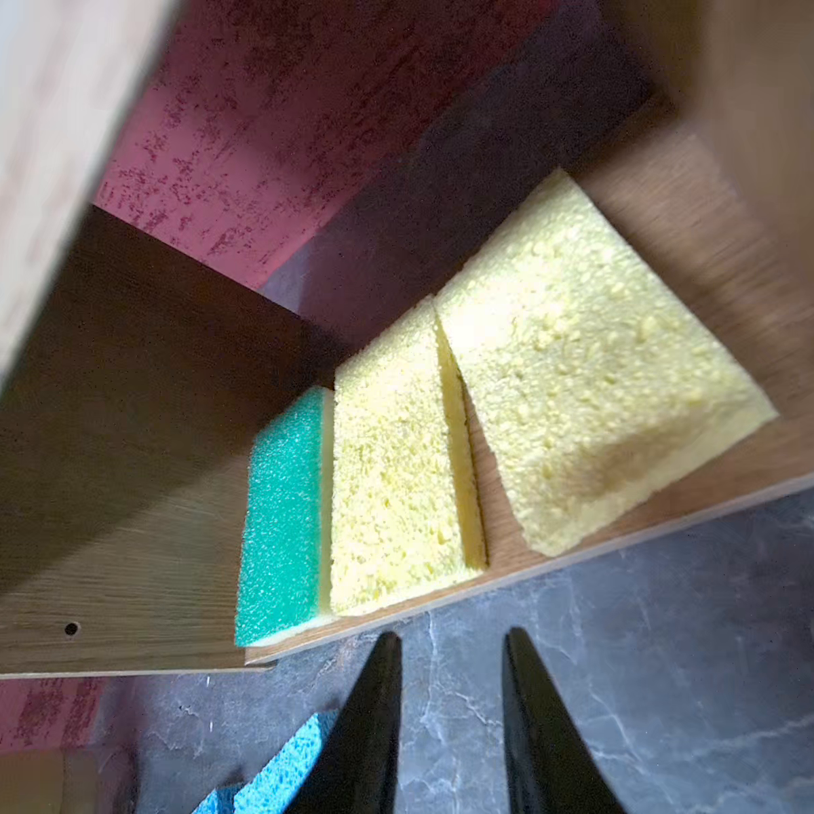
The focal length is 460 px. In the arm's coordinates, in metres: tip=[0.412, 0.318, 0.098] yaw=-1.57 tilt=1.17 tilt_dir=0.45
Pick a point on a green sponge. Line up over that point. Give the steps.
Green sponge: at (283, 600)
Where the gripper would land: (624, 660)
Offset right in the image ≈ -0.142 m
Offset up in the image ≈ 0.025 m
Image right, in the arm's axes = (cos(yaw), sin(yaw)) = (cos(-1.57), sin(-1.57)) = (0.001, -1.000)
Image up, in the arm's axes = (-sin(yaw), cos(yaw)) = (1.000, 0.001)
Move = offset right × image right + offset up × image up = -0.142 × (0.001, -1.000) + 0.025 × (1.000, 0.001) = (0.025, 0.142) m
Target = tip + move = (0.412, 0.318) + (0.025, 0.142) = (0.437, 0.460) m
Length of the move = √(0.025² + 0.142²) = 0.144 m
Lined up already (within 0.02 m)? 0.144 ≥ 0.02, so no
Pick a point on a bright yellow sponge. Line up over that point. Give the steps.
Bright yellow sponge: at (612, 397)
Where the gripper would land: (624, 660)
Offset right in the image ≈ 0.028 m (measured parallel to the ground, though from here the point appears left of the landing spot)
Offset up in the image ≈ 0.064 m
Image right, in the arm's axes = (cos(yaw), sin(yaw)) = (cos(-1.57), sin(-1.57)) = (0.001, -1.000)
Image up, in the arm's axes = (-sin(yaw), cos(yaw)) = (1.000, 0.001)
Move = offset right × image right + offset up × image up = 0.028 × (0.001, -1.000) + 0.064 × (1.000, 0.001) = (0.064, -0.028) m
Target = tip + move = (0.412, 0.318) + (0.064, -0.028) = (0.476, 0.290) m
Length of the move = √(0.064² + (-0.028)²) = 0.070 m
Lined up already (within 0.02 m)? 0.070 ≥ 0.02, so no
